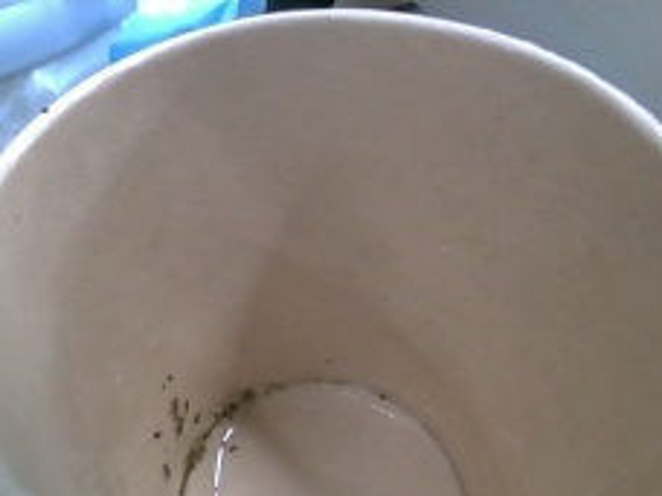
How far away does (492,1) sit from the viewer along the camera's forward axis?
1575 millimetres

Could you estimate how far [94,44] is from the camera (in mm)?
169

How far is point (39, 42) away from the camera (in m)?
0.15

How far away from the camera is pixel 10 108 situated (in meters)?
0.15

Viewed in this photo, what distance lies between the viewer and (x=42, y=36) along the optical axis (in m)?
0.15
